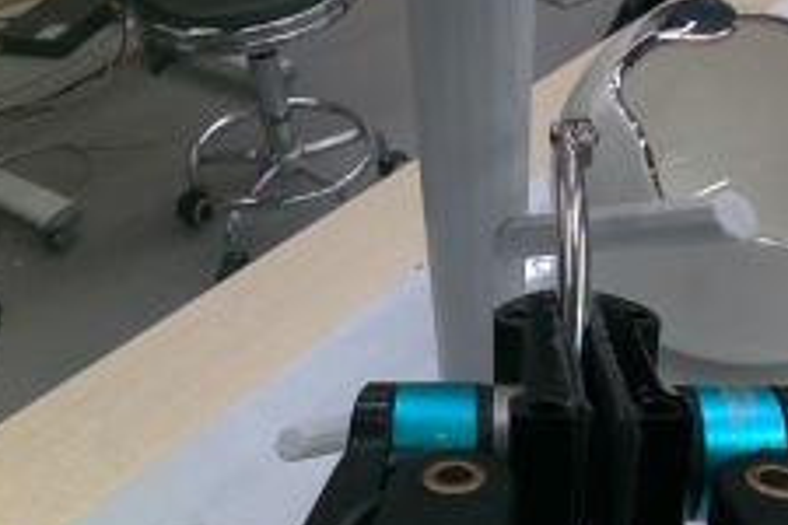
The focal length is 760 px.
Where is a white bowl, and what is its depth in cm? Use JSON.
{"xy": [726, 106], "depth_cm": 30.3}
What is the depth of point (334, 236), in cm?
38.8
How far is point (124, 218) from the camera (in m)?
1.39
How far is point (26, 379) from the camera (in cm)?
113.5
